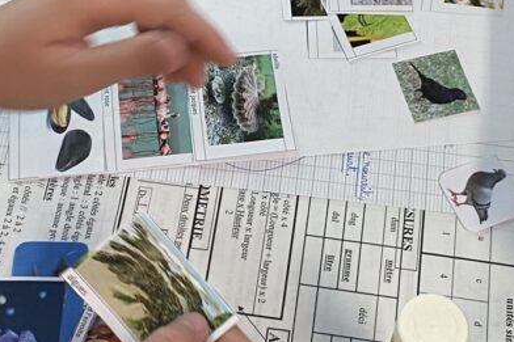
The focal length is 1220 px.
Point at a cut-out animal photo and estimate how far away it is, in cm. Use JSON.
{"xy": [147, 283], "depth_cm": 54.7}
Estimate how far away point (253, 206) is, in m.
0.609
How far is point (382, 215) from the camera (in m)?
0.608
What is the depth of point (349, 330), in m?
0.582
